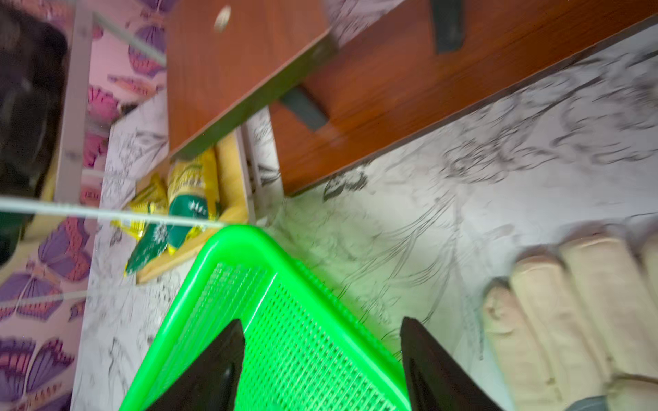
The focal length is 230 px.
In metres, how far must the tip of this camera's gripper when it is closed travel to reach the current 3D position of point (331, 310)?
0.081

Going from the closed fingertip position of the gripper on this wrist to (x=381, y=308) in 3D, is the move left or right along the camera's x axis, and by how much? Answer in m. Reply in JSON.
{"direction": "right", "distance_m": 0.061}

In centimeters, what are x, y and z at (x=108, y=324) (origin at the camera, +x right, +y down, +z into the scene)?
(-48.4, 25.8, 51.9)

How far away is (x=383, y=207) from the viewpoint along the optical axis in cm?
25.9

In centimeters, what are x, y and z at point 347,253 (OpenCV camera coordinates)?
(2.8, 5.7, 27.1)

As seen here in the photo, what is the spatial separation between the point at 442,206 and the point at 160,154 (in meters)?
0.577

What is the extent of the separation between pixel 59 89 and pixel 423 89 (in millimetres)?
331

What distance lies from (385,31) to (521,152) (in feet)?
0.631

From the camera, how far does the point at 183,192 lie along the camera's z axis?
1.003 feet

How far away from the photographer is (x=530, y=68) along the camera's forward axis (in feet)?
0.659

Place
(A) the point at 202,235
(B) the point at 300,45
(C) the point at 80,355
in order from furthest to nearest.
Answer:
(C) the point at 80,355
(A) the point at 202,235
(B) the point at 300,45

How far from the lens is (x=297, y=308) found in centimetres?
28.5

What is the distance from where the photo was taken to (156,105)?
0.568 m

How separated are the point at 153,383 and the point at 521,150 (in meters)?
0.448

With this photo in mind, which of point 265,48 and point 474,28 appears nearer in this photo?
point 265,48

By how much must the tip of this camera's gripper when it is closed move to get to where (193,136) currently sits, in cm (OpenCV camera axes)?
(-9.6, -9.6, 7.5)

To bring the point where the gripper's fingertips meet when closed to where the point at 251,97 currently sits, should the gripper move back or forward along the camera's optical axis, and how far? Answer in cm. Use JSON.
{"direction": "forward", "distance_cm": 5.3}

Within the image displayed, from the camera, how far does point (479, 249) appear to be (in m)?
0.210

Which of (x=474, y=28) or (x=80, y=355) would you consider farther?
(x=80, y=355)

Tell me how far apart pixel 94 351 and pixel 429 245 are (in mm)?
754

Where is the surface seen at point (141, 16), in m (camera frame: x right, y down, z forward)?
(-0.357, -0.339, 0.452)

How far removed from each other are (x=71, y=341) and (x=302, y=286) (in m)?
0.830

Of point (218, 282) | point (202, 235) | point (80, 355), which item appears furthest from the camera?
point (80, 355)

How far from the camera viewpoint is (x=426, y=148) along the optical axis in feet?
0.808

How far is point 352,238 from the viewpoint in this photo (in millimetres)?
271

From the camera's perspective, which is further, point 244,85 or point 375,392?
point 375,392

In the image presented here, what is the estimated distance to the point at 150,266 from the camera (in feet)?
1.319
